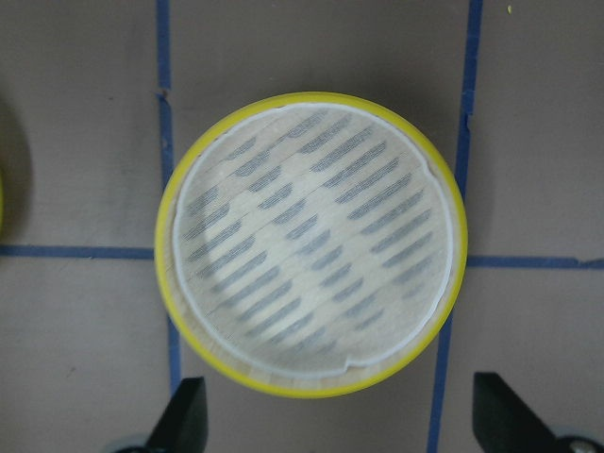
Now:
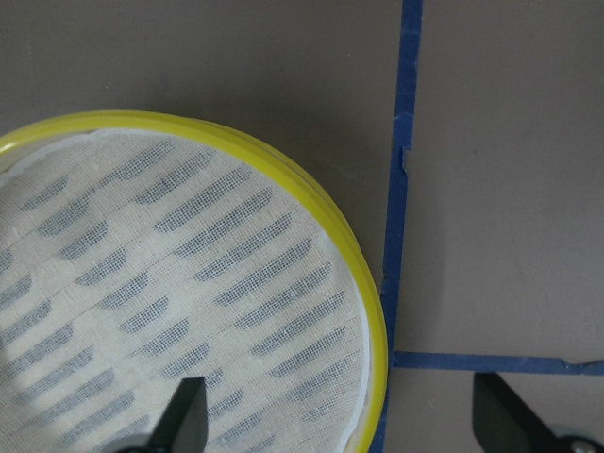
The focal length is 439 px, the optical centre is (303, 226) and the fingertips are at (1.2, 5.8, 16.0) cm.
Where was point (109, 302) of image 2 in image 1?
[280, 219]
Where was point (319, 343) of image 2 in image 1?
[416, 243]
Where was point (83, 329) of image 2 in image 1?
[262, 238]
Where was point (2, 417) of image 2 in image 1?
[206, 300]
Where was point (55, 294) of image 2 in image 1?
[245, 215]
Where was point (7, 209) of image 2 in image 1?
[218, 159]
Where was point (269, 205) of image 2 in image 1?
[385, 151]
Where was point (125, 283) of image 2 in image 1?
[290, 206]
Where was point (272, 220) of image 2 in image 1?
[387, 161]
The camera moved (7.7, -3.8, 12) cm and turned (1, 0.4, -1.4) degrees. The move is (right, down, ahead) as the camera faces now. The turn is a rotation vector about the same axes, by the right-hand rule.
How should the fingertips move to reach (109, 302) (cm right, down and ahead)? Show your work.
In image 1: (280, 219)
Lens distortion: small
Without the rotation = (280, 219) rotated by (-1, -0.4, 1.4) degrees = (277, 226)
Shift in x = 277 − 109 = 168 px
Pixels from centre = 277 − 303 = -26 px
Depth = (focal length × move right − pixels from centre × move ahead) ÷ shift = (439 × 7.7 − (-26) × 12) ÷ 168 = (3380.3 − (-312)) ÷ 168 = 3692.3 ÷ 168 = 22.0 cm
Right of the camera = (x − centre x) × depth ÷ focal length = (109 − 303) × 22.0 ÷ 439 = -9.7 cm
Down from the camera = (y − centre y) × depth ÷ focal length = (302 − 226) × 22.0 ÷ 439 = 3.8 cm
Offset = (right, down, depth) − fingertips = (-9.7, 3.8, 22.0) − (1.2, 5.8, 16.0) = (-10.9, -2.0, 6.0) cm
Between the fingers? no
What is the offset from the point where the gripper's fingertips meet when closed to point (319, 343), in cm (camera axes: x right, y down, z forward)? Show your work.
In image 1: (416, 243)
Lens distortion: small
Without the rotation = (416, 243) rotated by (-1, -0.4, 1.4) degrees = (412, 253)
Shift in x = 412 − 319 = 93 px
Pixels from centre = 412 − 303 = 109 px
Depth = (focal length × move right − pixels from centre × move ahead) ÷ shift = (439 × 7.7 − 109 × 12) ÷ 93 = (3380.3 − 1308) ÷ 93 = 2072.3 ÷ 93 = 22.3 cm
Right of the camera = (x − centre x) × depth ÷ focal length = (319 − 303) × 22.3 ÷ 439 = 0.8 cm
Down from the camera = (y − centre y) × depth ÷ focal length = (343 − 226) × 22.3 ÷ 439 = 5.9 cm
Offset = (right, down, depth) − fingertips = (0.8, 5.9, 22.3) − (1.2, 5.8, 16.0) = (-0.4, 0.1, 6.3) cm
Between the fingers? no
